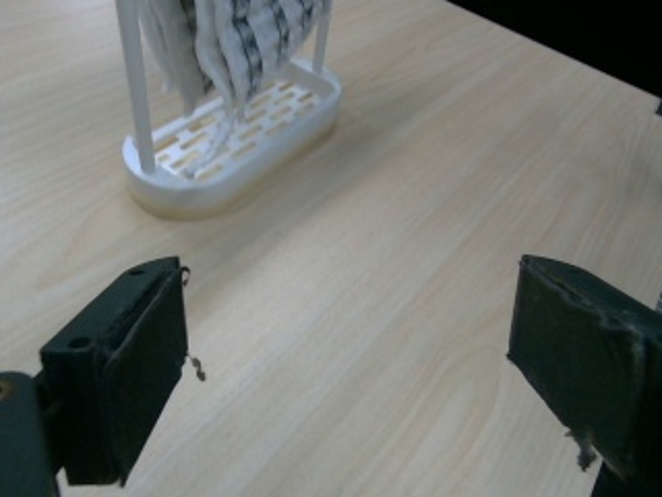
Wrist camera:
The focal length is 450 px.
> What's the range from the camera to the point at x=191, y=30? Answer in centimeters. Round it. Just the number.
19
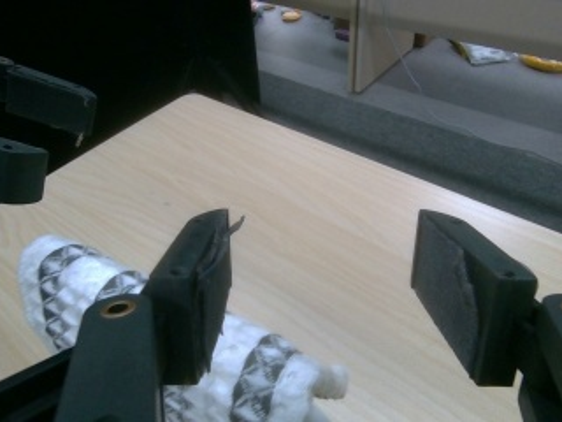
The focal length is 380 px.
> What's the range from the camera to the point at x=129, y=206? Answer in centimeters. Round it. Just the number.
47
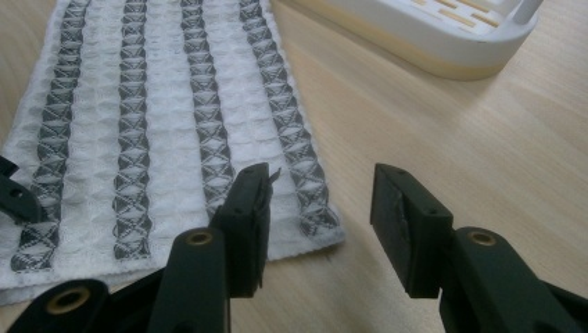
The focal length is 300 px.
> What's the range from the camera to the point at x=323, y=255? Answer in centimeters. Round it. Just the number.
12
